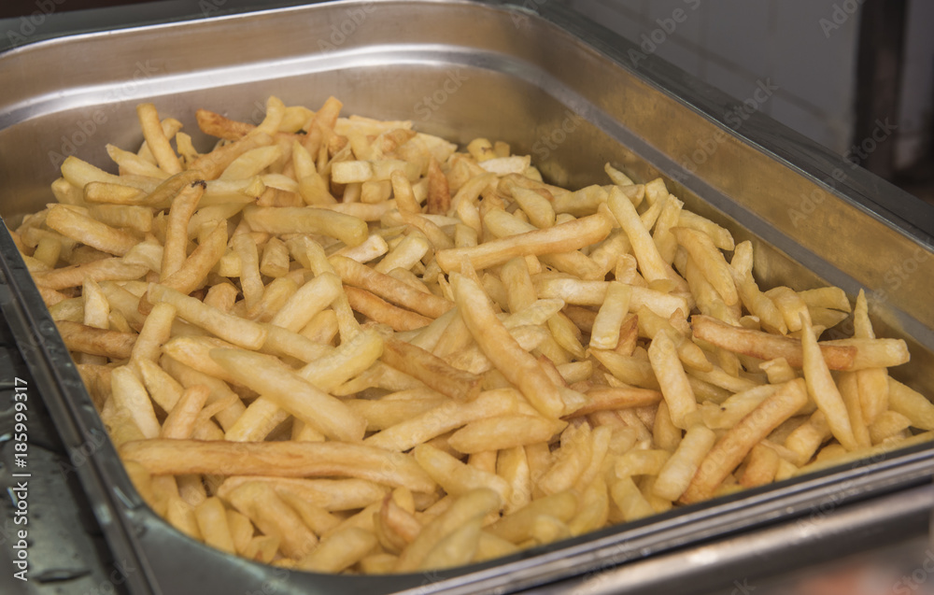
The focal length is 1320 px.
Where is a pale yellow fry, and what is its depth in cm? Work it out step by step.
Pixel: (277, 460)
Edges: (120, 449), (434, 483)
Span in the image = √((434 − 120)² + (483 − 449)²) = 316 px
Actual span ≈ 9.8 cm
Depth = focal length × actual span ÷ span in the image = 1320 × 9.8 ÷ 316 = 40.9 cm
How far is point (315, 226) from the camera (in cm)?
52.6
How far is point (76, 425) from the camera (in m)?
0.40
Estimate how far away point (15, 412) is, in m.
0.42
